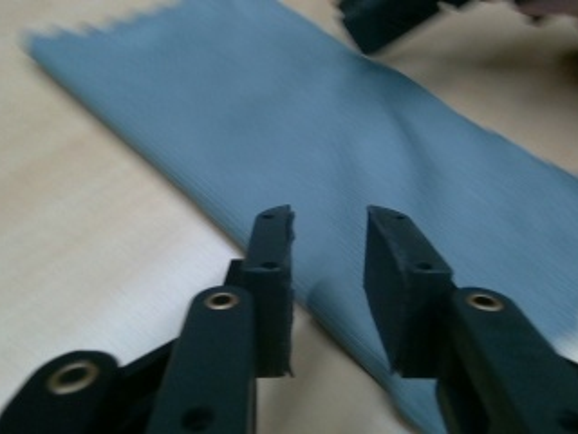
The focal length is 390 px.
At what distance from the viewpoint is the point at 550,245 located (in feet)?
0.479

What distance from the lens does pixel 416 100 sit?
0.609ft

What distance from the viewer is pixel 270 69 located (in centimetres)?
19.4

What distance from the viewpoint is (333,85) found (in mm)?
188

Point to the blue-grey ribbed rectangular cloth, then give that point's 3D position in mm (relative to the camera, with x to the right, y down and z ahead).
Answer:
(342, 143), at (23, -31, 169)

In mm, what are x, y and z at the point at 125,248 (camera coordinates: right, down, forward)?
(-58, 11, 138)

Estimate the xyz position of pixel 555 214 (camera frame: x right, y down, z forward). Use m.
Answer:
(0.106, -0.001, 0.154)

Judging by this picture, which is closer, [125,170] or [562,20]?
[125,170]

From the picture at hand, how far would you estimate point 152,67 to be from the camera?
0.629ft

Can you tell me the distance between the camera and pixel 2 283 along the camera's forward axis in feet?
0.425

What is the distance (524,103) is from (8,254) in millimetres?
229

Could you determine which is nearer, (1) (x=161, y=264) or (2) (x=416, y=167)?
(1) (x=161, y=264)

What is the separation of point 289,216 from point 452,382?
0.166ft

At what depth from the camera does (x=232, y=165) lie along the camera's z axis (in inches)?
6.28

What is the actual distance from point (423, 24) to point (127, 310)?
160 mm

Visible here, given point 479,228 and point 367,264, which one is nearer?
point 367,264

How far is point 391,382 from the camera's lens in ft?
0.376

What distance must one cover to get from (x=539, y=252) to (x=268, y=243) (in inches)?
4.52
